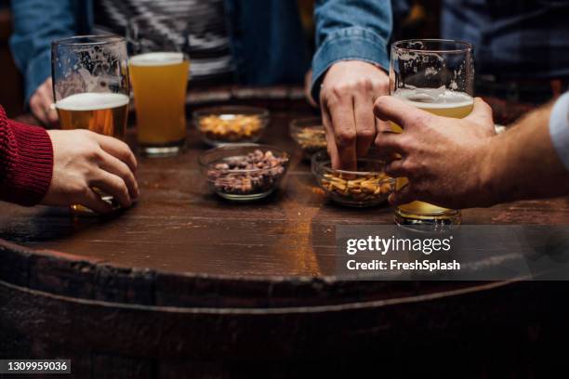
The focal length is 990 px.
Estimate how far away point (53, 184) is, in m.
1.010
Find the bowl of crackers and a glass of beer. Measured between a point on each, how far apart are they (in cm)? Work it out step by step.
Bowl of crackers: pixel (353, 181), depth: about 108.3 cm
Glass of beer: pixel (430, 94), depth: about 100.9 cm
Gap in the image plane: about 11.5 cm
Depth gap = 108.3 - 100.9 = 7.4 cm
Total distance = sqrt(gap in the image plane^2 + depth gap^2) = sqrt(11.5^2 + 7.4^2) = 13.7 cm
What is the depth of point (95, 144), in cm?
103.7
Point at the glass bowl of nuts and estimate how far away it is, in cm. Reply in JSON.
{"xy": [244, 170], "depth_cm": 111.4}
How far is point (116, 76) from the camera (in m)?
1.134
